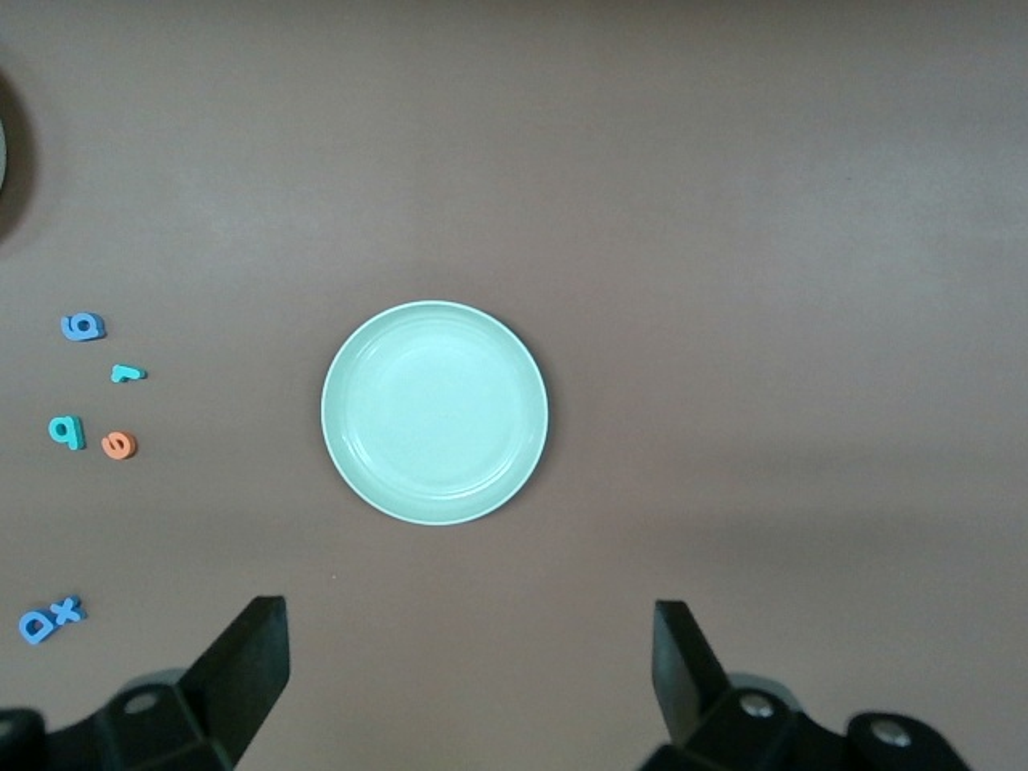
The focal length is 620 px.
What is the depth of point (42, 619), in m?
0.601
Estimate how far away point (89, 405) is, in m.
0.579
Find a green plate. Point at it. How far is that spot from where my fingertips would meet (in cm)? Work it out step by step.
Where the fingertips would meet: at (477, 614), depth ~ 16.4 cm
Green plate: at (434, 397), depth ~ 56.5 cm
Ahead = object depth - fingertip depth = 56.5 - 16.4 = 40.1 cm
Right of the fingertips ~ -6.5 cm
Down from the fingertips ~ -5.1 cm
Distance = sqrt(ahead**2 + right**2 + down**2) = sqrt(40.1**2 + (-6.5)**2 + (-5.1)**2) = 40.9 cm
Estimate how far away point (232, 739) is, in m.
0.121
